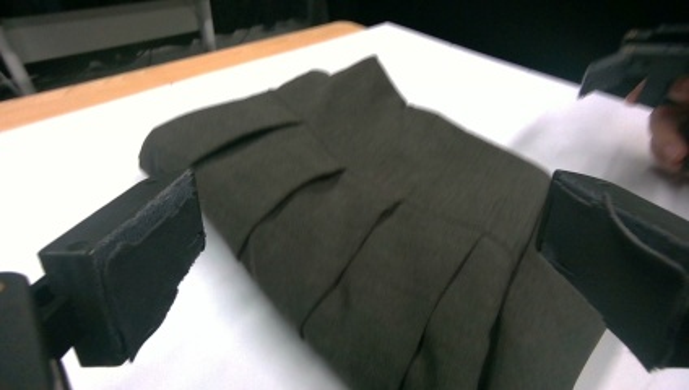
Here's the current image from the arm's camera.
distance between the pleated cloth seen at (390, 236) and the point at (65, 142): 28.2 centimeters
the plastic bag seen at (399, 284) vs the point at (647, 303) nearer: not in this picture
